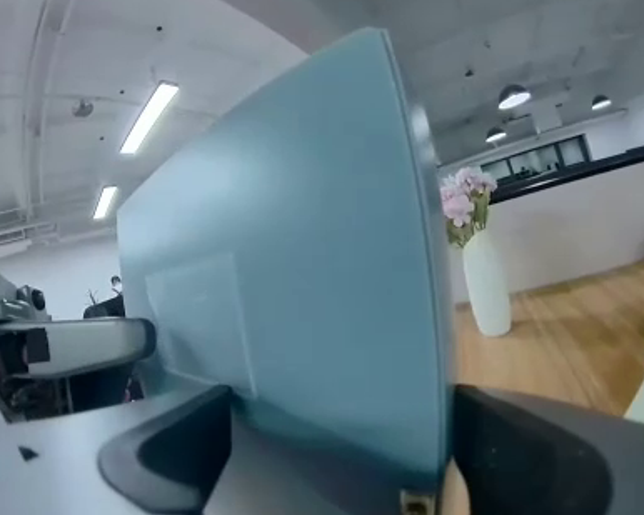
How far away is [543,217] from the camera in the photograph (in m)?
0.462

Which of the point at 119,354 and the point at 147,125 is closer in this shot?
the point at 119,354

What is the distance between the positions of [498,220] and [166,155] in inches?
185.48

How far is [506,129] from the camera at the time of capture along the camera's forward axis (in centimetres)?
455.9

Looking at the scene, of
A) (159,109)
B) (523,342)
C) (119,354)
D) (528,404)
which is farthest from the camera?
(159,109)

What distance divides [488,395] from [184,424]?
8.7cm

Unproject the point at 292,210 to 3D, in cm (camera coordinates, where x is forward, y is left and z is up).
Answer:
(6.3, 0.7, 1.2)

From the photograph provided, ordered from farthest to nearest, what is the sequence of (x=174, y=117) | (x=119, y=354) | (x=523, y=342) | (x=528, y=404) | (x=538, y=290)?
(x=174, y=117), (x=538, y=290), (x=523, y=342), (x=119, y=354), (x=528, y=404)

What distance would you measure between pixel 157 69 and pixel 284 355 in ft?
11.932

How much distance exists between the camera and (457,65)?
3.154 metres

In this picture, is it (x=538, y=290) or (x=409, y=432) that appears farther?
(x=538, y=290)

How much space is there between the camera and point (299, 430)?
7.0 centimetres

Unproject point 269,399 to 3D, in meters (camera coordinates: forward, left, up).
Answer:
(0.074, 0.017, -0.046)

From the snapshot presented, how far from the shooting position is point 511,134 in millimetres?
4531

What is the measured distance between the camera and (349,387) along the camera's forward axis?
5.9cm

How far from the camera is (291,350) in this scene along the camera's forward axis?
0.221 feet

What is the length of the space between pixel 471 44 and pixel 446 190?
13.878ft

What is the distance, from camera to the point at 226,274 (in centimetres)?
7.7

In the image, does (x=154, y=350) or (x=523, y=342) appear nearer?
(x=154, y=350)

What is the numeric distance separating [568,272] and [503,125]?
20.544 ft

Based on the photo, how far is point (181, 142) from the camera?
360.8 centimetres

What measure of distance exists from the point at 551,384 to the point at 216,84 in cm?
398.2

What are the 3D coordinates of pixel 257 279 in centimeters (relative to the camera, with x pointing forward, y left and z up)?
(7.1, 1.8, -0.6)
